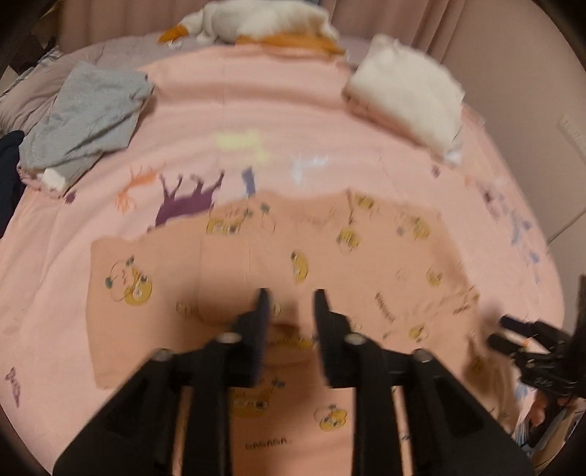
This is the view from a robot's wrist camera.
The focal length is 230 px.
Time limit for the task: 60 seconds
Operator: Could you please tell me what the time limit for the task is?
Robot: 60 seconds
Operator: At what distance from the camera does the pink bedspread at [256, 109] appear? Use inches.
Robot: 13.4 inches
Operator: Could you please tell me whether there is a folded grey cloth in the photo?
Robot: Yes, there is.
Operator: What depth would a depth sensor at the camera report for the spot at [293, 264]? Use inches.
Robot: 8.1 inches
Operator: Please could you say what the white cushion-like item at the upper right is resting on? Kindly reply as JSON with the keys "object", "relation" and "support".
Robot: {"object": "white cushion-like item", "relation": "on", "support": "pink patterned bedding"}
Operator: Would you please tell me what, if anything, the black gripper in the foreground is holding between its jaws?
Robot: Nothing; its jaws are open.
